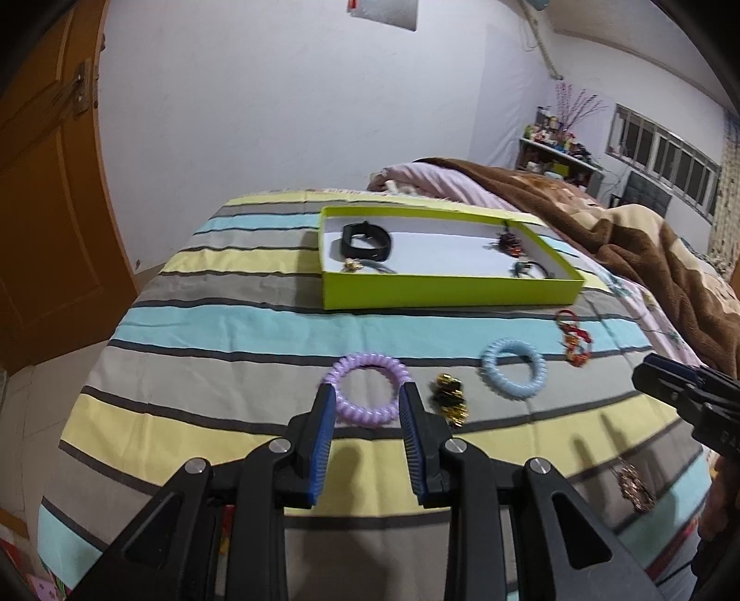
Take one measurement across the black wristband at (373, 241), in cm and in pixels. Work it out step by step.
True size ≈ 5.2 cm
Edges: (342, 238), (391, 243)
Size in pixels = sqrt((391 - 342)^2 + (243 - 238)^2) = 49 px
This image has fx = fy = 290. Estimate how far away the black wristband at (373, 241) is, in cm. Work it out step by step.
Depth = focal length * true size / size in pixels = 290 * 5.2 / 49 = 30.8 cm
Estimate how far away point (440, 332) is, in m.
0.213
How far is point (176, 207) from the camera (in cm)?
93.9
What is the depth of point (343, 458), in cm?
13.6
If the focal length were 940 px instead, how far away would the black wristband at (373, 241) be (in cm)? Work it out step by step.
Depth = focal length * true size / size in pixels = 940 * 5.2 / 49 = 99.8 cm
